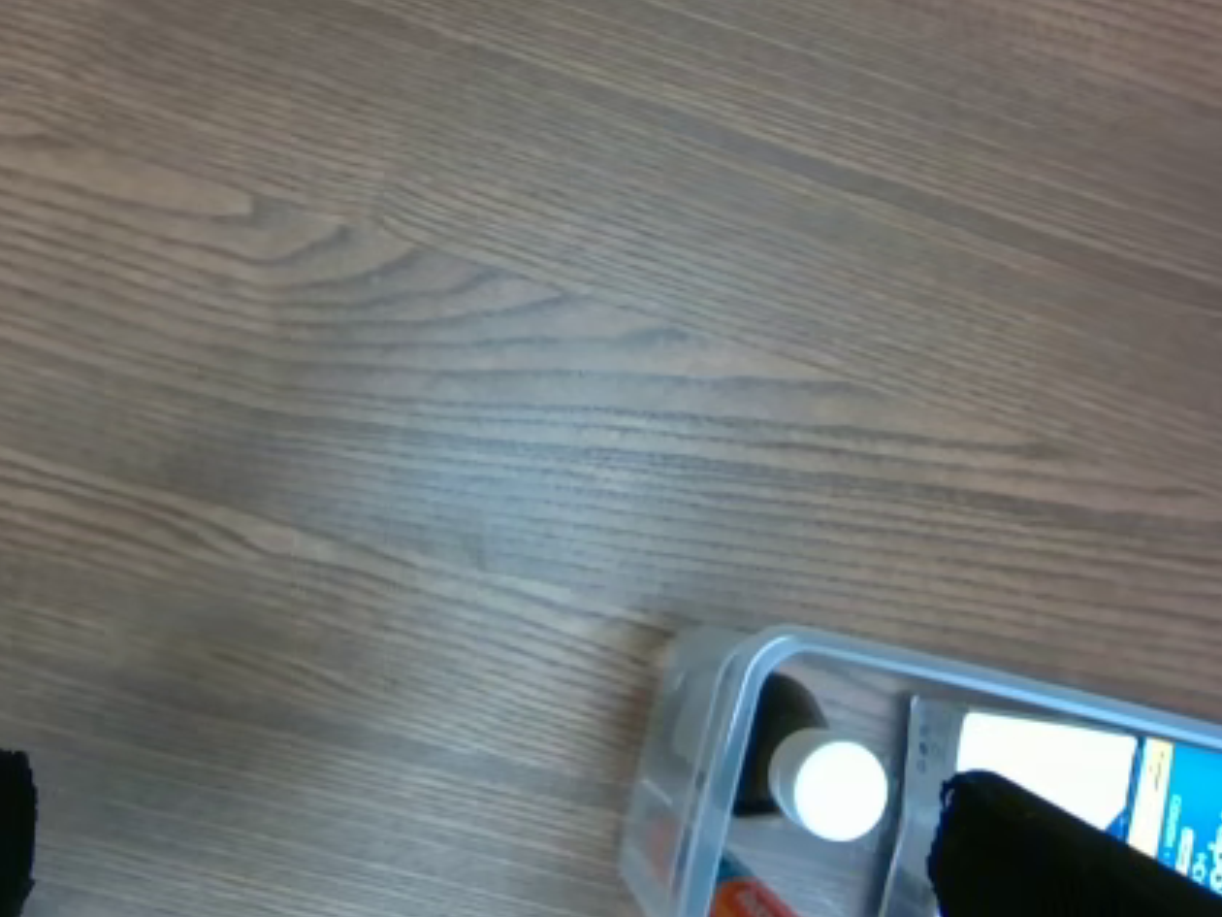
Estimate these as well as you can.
How far does the white cap seen at <830, 784> lie from the point of view of this shot?
=> 28.0 centimetres
The white cap seen at <830, 784>: how wide?
=> 3.4 centimetres
